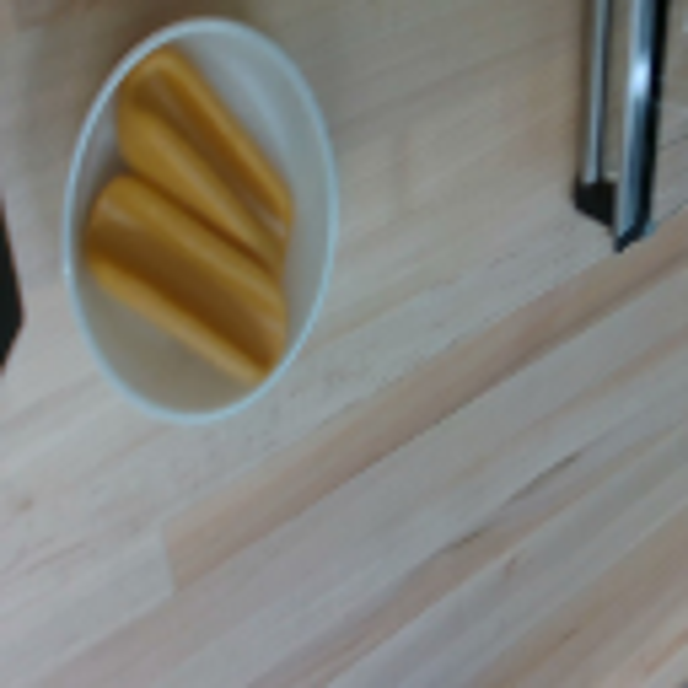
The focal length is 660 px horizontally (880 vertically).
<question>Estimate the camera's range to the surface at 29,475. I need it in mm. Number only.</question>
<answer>314</answer>
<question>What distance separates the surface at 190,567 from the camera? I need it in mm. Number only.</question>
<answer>372</answer>
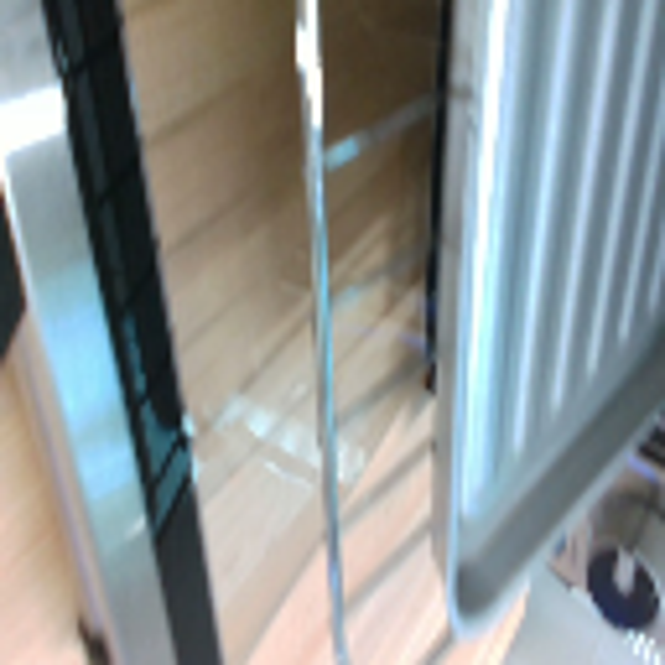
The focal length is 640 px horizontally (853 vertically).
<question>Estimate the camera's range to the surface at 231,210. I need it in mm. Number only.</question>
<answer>201</answer>
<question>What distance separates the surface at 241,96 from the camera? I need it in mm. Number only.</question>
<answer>194</answer>
